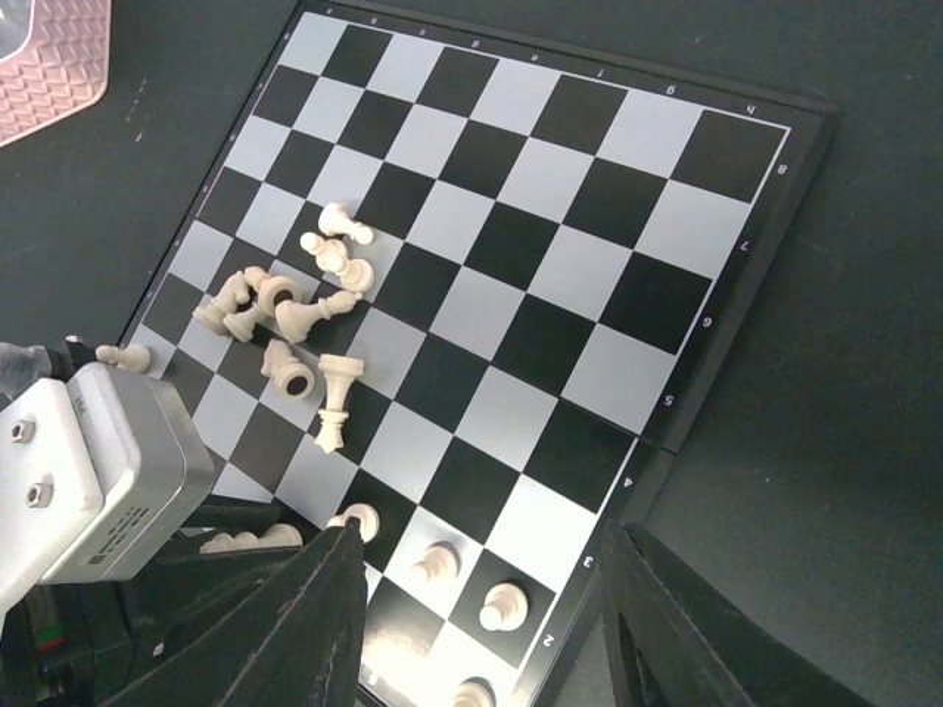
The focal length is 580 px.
Q: Lateral shift needed to align the end effector with the toppled pawn near (335,221) (inches)?
A: 2.6 inches left
Q: Gripper-frame vertical error to the toppled pawn near (335,221) (inches)?
A: 0.5 inches up
Q: For the white pawn near (292,379), what's the left/right correction for the gripper (inches)?
A: 3.1 inches left
Q: How far should the end effector advance along its axis to be level with the board near (578,212) (inches)?
A: 6.5 inches
Q: in my own camera frame should I move up or down so I'm pointing straight at the board near (578,212)
A: up
Q: Left of the end effector or right of it, where's the board near (578,212)?
A: right
Q: Given the gripper's current pointing direction, how far ahead of the fingertips is the toppled pawn near (335,221) (inches)?
A: 7.4 inches
